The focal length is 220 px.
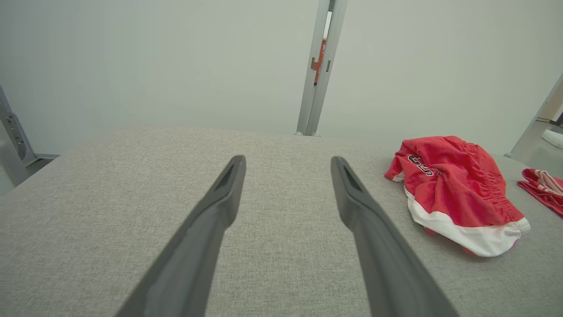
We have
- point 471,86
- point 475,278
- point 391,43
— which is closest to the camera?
point 475,278

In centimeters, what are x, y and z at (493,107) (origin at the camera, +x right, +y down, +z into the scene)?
(84.5, -16.9, 82.9)

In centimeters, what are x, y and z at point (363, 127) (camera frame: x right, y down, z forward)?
(31.1, -8.7, 82.1)

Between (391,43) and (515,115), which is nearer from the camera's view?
(391,43)

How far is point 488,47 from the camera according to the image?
71.1cm

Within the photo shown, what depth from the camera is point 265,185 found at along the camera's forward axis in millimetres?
302

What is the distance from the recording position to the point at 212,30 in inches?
24.54

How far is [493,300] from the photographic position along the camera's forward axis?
204 mm

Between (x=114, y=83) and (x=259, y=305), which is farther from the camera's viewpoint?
(x=114, y=83)

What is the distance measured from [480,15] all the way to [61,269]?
3.621 feet

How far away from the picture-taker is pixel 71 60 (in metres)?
0.625

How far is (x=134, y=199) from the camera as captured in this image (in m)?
0.258

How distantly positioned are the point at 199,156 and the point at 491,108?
3.603 feet

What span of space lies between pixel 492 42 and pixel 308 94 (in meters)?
0.658

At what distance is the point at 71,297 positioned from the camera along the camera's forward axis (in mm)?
162

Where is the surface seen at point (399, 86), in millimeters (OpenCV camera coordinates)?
(412, -223, 754)

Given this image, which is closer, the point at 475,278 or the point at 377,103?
the point at 475,278

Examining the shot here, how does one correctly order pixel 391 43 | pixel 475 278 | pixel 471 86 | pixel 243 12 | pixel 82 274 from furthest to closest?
pixel 471 86
pixel 391 43
pixel 243 12
pixel 475 278
pixel 82 274

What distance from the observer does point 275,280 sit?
0.197 m

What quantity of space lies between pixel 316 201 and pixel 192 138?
264 millimetres

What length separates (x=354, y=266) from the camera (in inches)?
8.52

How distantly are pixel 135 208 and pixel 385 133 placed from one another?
84.0 cm

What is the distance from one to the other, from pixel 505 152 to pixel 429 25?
751mm
